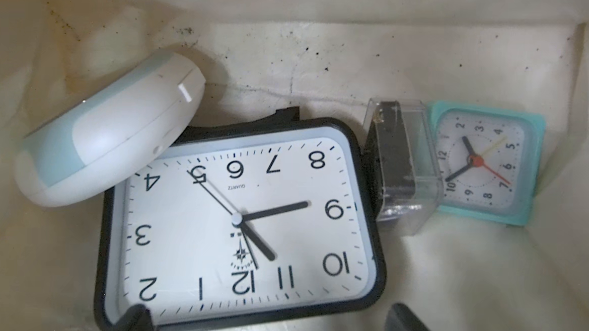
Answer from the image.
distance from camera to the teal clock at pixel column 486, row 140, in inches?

8.1 inches or so.

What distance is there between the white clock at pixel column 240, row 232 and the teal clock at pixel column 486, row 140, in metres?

Close to 0.155 metres.

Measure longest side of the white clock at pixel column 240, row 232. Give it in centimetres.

I'd guess 14.6 centimetres.

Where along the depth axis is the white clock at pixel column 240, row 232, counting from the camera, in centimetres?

About 18.7 centimetres from the camera.

